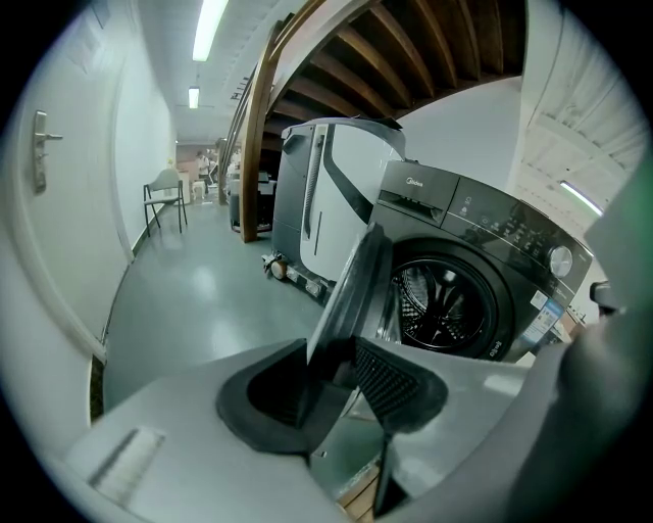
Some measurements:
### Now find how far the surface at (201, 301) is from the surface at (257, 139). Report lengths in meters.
1.34 m.

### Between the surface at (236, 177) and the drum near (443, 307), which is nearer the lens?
The drum near (443, 307).

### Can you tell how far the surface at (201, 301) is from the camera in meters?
0.79 m.

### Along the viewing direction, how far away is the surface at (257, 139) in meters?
1.04 m.

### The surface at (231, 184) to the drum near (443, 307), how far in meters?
2.12 m.

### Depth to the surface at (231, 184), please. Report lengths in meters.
1.42 m.

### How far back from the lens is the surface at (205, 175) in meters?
2.53 m.

